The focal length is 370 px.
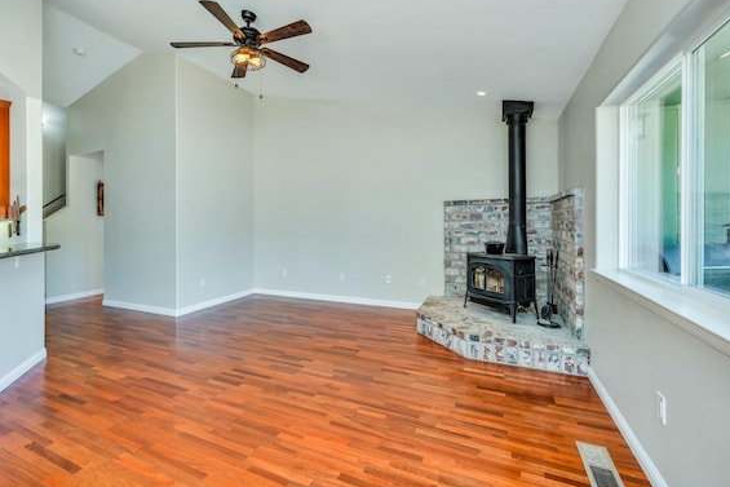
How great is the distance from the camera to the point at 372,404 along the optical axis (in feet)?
8.39

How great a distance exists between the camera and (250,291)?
6.24 meters

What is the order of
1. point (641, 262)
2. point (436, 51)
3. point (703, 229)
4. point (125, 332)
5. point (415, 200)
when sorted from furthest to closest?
point (415, 200), point (125, 332), point (436, 51), point (641, 262), point (703, 229)

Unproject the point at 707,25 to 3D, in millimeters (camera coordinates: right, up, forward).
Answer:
(1451, 930, 1608)

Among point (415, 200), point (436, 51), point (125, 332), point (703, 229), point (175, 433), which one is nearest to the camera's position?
point (703, 229)

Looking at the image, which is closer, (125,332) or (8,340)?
(8,340)

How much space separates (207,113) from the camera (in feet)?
17.0

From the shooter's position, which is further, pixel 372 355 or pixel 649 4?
pixel 372 355

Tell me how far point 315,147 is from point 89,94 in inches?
140

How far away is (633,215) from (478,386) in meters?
1.68

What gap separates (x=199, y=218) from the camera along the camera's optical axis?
5.15m

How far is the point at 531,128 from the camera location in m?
4.75

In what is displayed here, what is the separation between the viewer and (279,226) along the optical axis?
20.2 ft

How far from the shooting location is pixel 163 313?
488 cm

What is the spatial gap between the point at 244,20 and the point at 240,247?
3.73 metres

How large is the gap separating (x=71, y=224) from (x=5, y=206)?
3.13m

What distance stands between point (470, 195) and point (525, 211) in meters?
0.94

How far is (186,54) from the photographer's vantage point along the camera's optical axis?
179 inches

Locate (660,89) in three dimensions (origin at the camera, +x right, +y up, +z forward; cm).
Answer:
(176, 92, 225)

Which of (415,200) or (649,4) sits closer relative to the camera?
(649,4)

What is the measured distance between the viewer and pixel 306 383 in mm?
2892

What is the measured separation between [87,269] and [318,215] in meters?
4.08

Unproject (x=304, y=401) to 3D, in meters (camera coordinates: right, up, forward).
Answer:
(-0.44, -1.12, 2.59)
